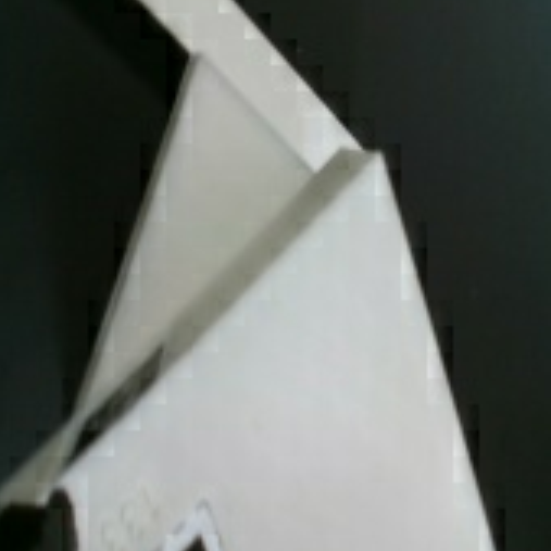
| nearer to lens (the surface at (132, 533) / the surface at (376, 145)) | the surface at (132, 533) |
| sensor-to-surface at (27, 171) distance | 246 millimeters |
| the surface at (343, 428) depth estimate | 102 millimeters |
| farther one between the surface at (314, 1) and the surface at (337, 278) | the surface at (314, 1) |
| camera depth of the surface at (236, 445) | 99 millimeters |
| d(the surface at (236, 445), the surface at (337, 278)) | 26 millimeters |
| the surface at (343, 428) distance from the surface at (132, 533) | 42 millimeters |
